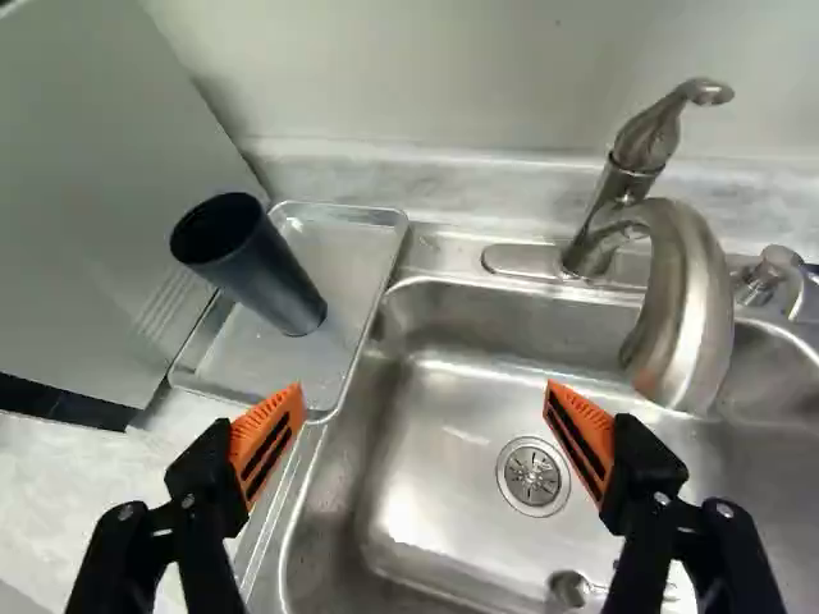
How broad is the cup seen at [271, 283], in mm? 78mm
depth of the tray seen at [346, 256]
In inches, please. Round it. Maybe 18in.
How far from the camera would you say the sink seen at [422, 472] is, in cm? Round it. Approximately 51cm.
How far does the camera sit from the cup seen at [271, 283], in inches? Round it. Around 12in.
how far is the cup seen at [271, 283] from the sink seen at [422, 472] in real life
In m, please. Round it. Looks like 0.38m.
